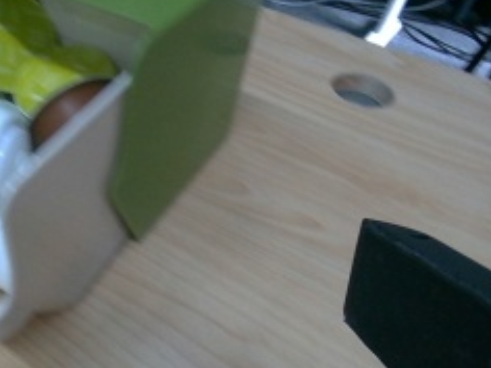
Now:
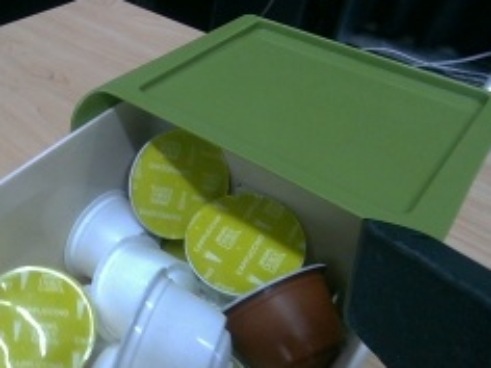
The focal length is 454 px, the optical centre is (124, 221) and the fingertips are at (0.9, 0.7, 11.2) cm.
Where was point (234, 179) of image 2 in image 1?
[59, 36]
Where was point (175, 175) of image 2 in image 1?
[1, 31]
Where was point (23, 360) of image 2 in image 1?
out of view
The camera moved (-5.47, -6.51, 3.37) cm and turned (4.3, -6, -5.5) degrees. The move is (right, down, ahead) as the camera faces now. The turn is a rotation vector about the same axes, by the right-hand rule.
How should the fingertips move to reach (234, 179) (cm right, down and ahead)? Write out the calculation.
Same point in image 1: (59, 36)
Lens distortion: small
With the camera's turn undone = (59, 36) rotated by (-4.3, 6, 5.5) degrees = (124, 73)
Disparity in x = 124 - 234 = -110 px
Pixels from centre = 124 - 124 = 0 px
Depth = (focal length * move right - pixels from centre * move ahead) / disparity = (454 * (-5.47) - 0 * 3.37) / (-110) = (-2483.38 - 0) / (-110) = -2483.38 / (-110) = 22.6 cm
Right of the camera = (x - centre x) * depth / focal length = (234 - 124) * 22.6 / 454 = 5.5 cm
Down from the camera = (y - centre y) * depth / focal length = (179 - 221) * 22.6 / 454 = -2.1 cm
From the fingertips = (right, down, depth) - fingertips = (5.5, -2.1, 22.6) - (0.9, 0.7, 11.2) = (4.6, -2.8, 11.4) cm
Would closing now pinch that exact spot? no
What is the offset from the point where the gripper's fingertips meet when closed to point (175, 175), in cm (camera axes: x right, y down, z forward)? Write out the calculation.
Same point in image 1: (1, 31)
Lens distortion: small
With the camera's turn undone = (1, 31) rotated by (-4.3, 6, 5.5) degrees = (70, 65)
Disparity in y = 65 - 175 = -110 px
Pixels from centre = 65 - 221 = -156 px
Depth = (focal length * move down - pixels from centre * move ahead) / disparity = (454 * (-6.51) - (-156) * 3.37) / (-110) = (-2955.54 - (-525.72)) / (-110) = -2429.82 / (-110) = 22.1 cm
Right of the camera = (x - centre x) * depth / focal length = (175 - 124) * 22.1 / 454 = 2.5 cm
Down from the camera = (y - centre y) * depth / focal length = (175 - 221) * 22.1 / 454 = -2.2 cm
From the fingertips = (right, down, depth) - fingertips = (2.5, -2.2, 22.1) - (0.9, 0.7, 11.2) = (1.6, -2.9, 10.9) cm
Would closing now pinch that exact spot? no
